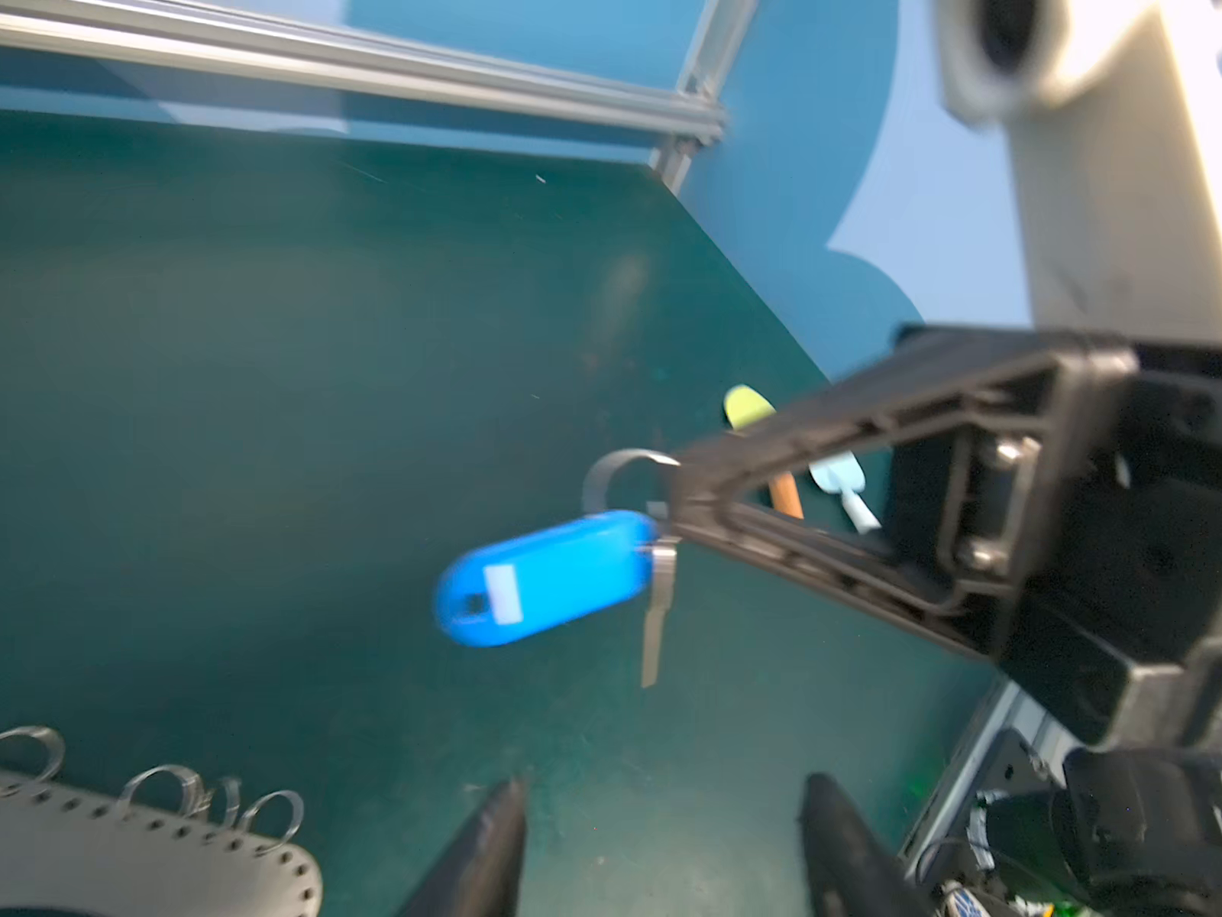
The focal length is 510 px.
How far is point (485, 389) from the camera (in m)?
0.390
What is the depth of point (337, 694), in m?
0.259
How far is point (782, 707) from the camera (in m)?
0.362
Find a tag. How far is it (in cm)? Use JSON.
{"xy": [520, 587], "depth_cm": 10.6}
